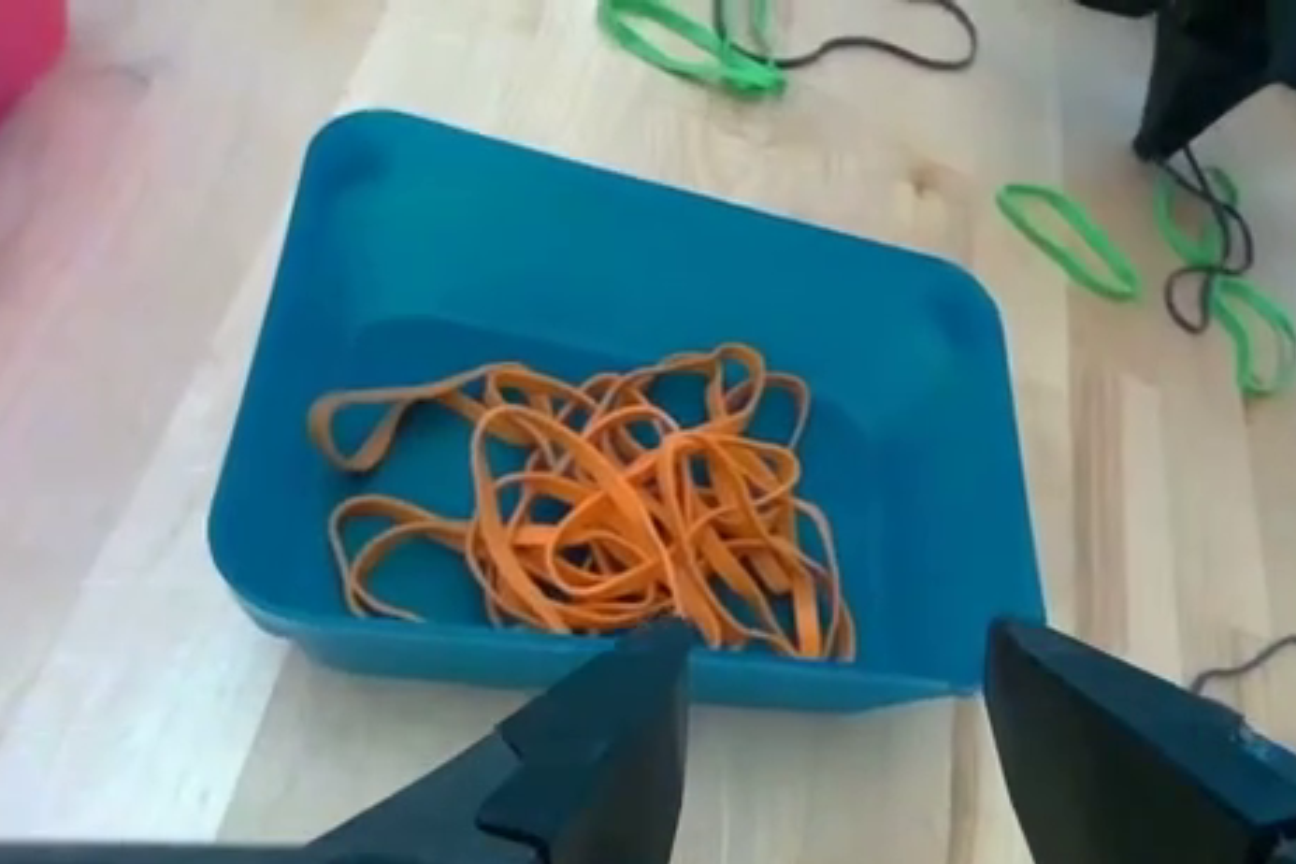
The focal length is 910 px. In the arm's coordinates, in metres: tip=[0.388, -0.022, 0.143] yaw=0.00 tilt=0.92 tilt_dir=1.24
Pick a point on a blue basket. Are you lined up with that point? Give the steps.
Blue basket: at (478, 253)
Where the gripper would land if it went straight down: (576, 848)
Offset right in the picture ~ -0.049 m
Offset up in the picture ~ 0.148 m
Picture right, in the arm's axes = (cos(yaw), sin(yaw)) = (cos(0.00), sin(0.00)) = (1.000, 0.000)
Picture up, in the arm's axes = (-sin(yaw), cos(yaw)) = (0.000, 1.000)
Move = offset right * picture right + offset up * picture up = -0.049 * (1.000, 0.000) + 0.148 * (0.000, 1.000) = (-0.049, 0.148) m
New position = tip + move = (0.388, -0.022) + (-0.049, 0.148) = (0.339, 0.126) m
Distance to move = sqrt((-0.049)**2 + 0.148**2) = 0.156 m
Lined up (within 0.02 m)? 0.156 >= 0.02, so no
